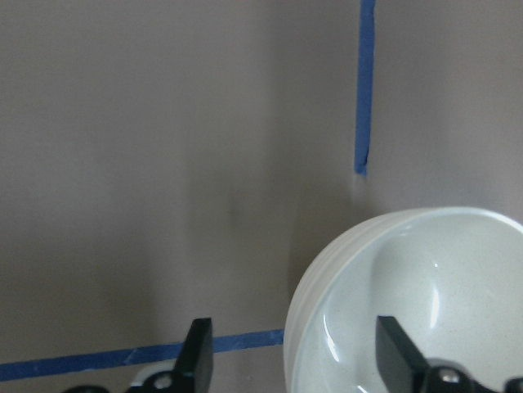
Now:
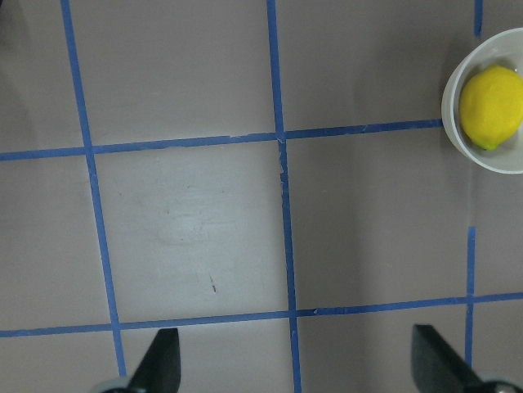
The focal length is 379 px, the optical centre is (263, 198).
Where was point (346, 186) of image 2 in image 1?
out of view
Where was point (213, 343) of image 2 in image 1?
out of view
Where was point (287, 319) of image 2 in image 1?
out of view
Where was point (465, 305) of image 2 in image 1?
out of view
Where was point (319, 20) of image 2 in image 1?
[92, 140]
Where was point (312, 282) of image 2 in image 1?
out of view
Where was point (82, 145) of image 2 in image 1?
out of view
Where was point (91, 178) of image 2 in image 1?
out of view
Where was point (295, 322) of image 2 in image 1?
out of view
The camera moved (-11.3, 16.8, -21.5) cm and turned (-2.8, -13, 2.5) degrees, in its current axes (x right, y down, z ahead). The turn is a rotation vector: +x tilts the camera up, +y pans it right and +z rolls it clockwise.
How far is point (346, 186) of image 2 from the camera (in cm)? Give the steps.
Match in image 1: out of view, so can't triangulate
Depth ≈ 48.0 cm
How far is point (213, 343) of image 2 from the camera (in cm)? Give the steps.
Match in image 1: out of view, so can't triangulate
Depth ≈ 51.8 cm
